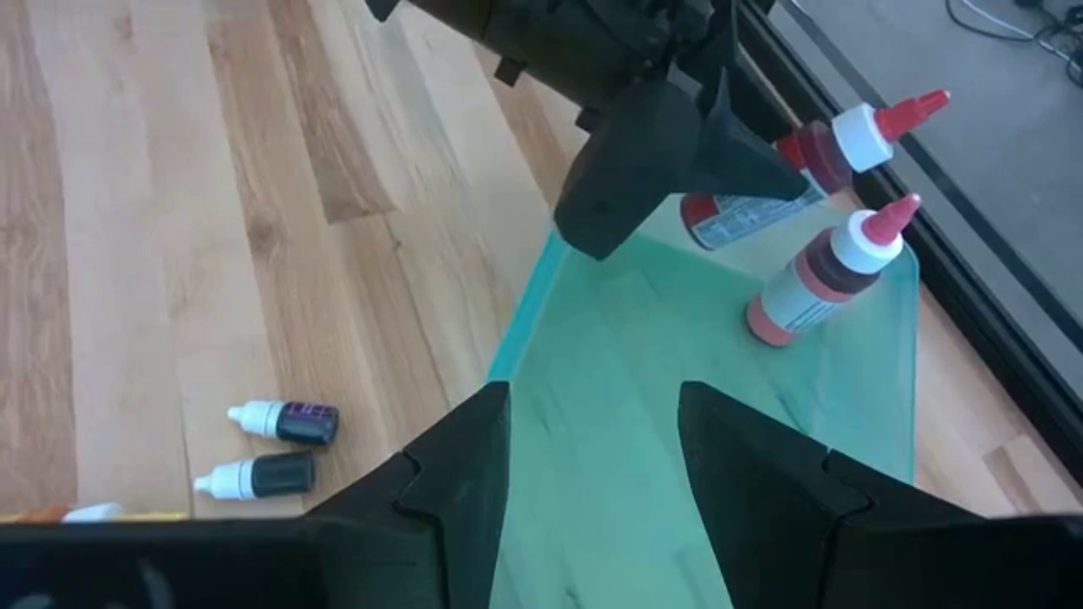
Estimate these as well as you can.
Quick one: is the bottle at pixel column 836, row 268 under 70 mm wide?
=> Yes.
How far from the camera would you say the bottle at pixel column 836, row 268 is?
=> 257 mm.
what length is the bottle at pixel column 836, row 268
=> 108 mm.
